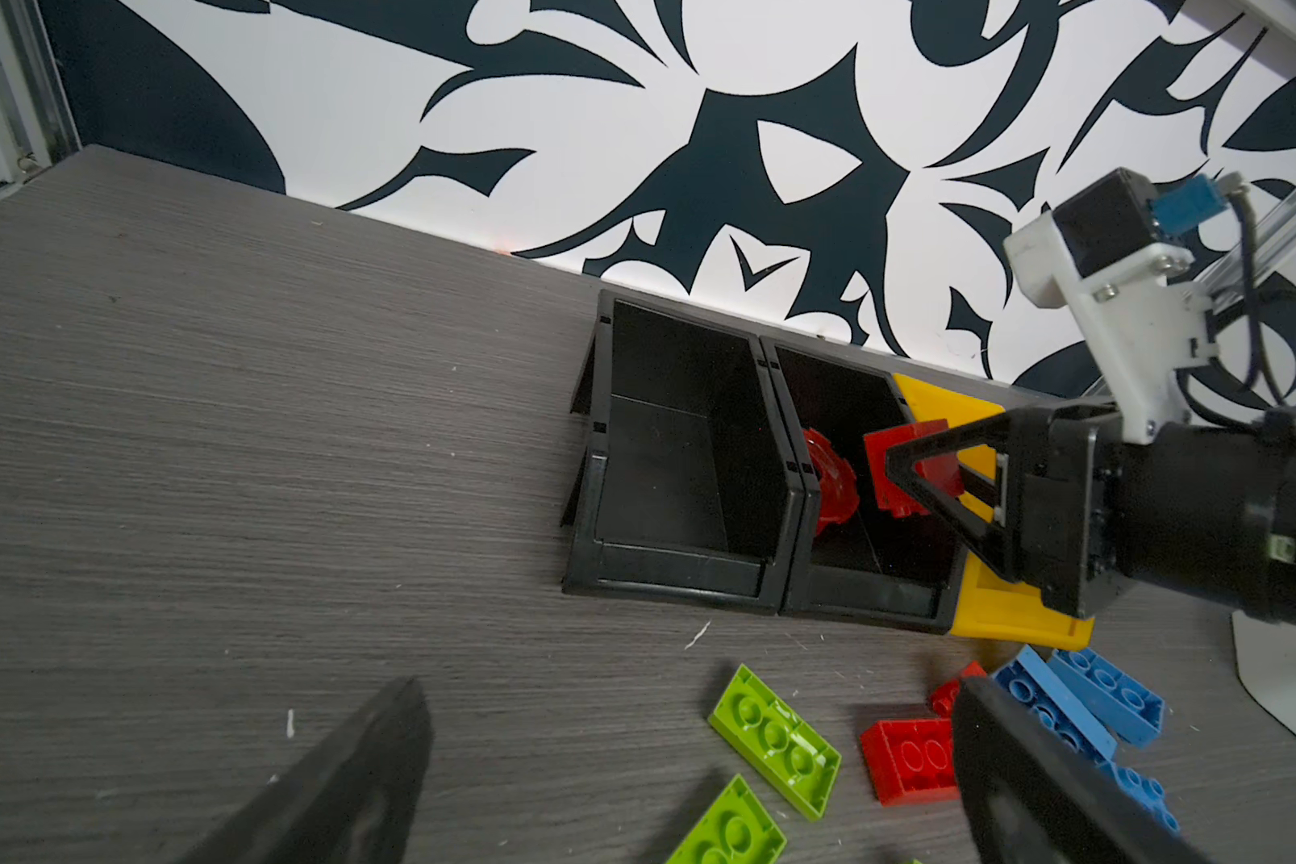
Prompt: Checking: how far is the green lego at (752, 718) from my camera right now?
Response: around 276 mm

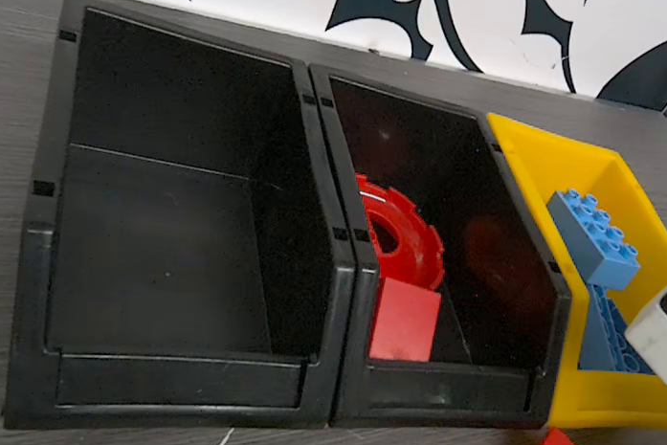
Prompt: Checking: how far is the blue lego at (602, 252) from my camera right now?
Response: around 378 mm

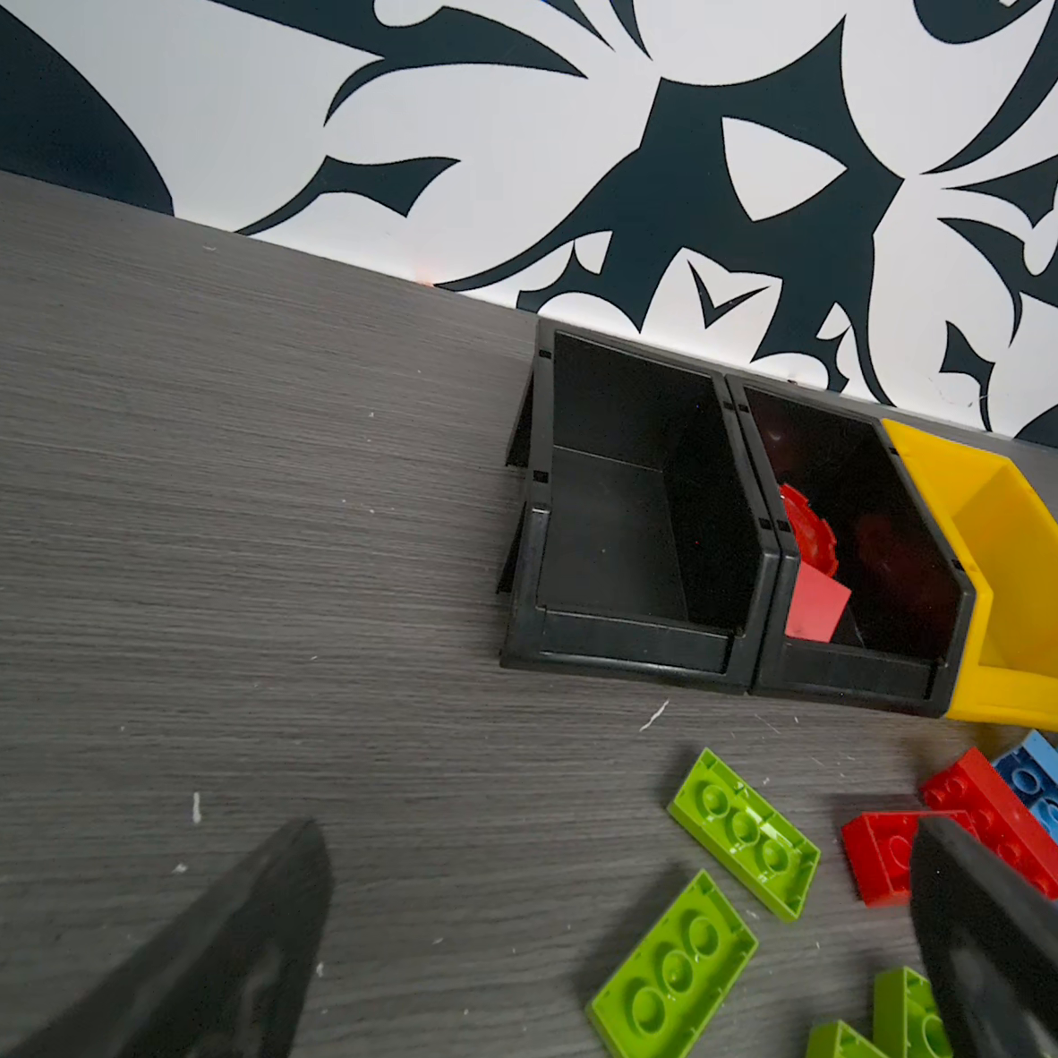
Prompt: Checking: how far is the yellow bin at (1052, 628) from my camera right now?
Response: around 390 mm

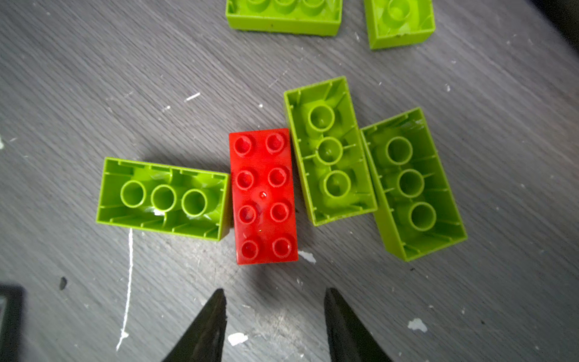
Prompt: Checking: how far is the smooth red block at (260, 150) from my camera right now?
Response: around 104 mm

